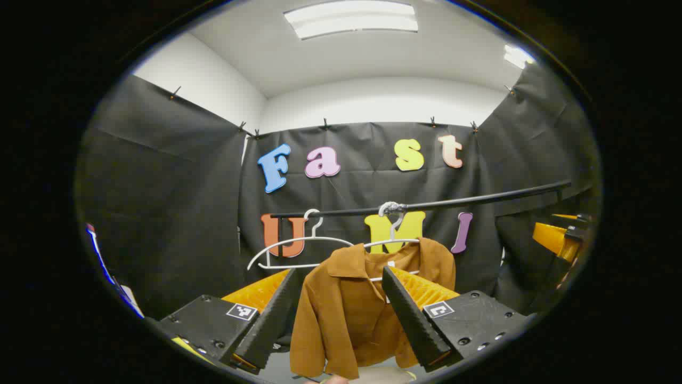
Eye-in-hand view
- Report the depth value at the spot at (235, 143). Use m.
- 1.003 m
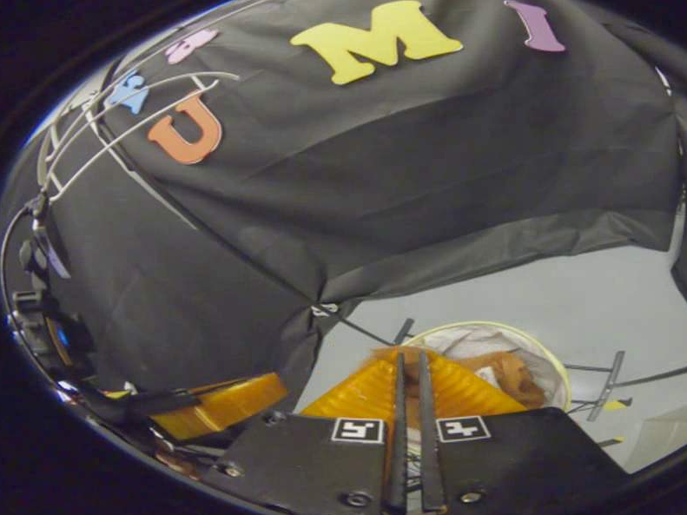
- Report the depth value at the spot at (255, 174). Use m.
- 1.113 m
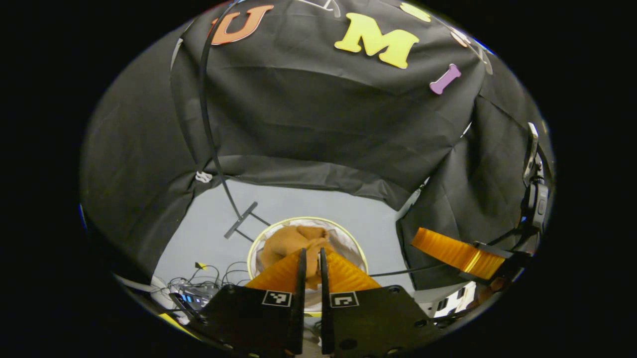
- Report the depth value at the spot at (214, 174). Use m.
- 0.890 m
